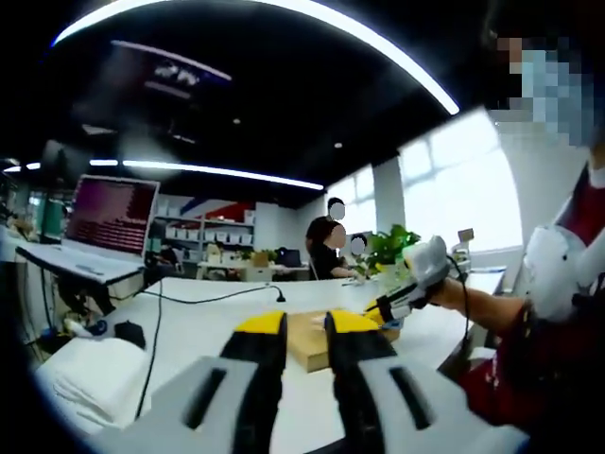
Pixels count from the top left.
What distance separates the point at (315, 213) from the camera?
5579 mm
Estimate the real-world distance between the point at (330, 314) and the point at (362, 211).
3857 mm
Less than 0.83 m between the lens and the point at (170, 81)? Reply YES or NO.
YES
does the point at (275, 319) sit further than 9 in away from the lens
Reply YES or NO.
NO
